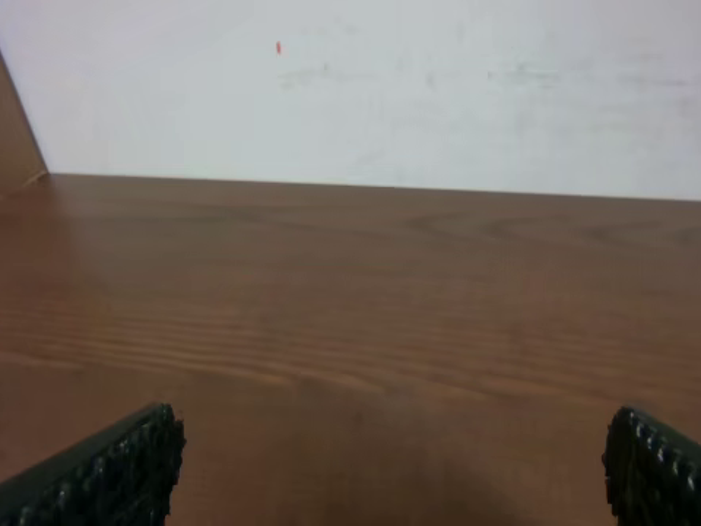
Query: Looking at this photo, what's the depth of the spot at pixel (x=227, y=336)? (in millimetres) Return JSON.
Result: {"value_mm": 379}
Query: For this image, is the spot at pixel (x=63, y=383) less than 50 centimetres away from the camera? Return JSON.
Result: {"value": true}
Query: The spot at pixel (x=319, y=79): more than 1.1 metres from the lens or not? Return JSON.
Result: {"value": false}
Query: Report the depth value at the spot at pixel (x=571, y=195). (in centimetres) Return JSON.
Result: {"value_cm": 58.1}
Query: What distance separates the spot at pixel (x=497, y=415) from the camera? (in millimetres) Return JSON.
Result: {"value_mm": 297}
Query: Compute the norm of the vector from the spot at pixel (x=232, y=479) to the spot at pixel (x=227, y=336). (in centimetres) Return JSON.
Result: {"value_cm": 12.8}
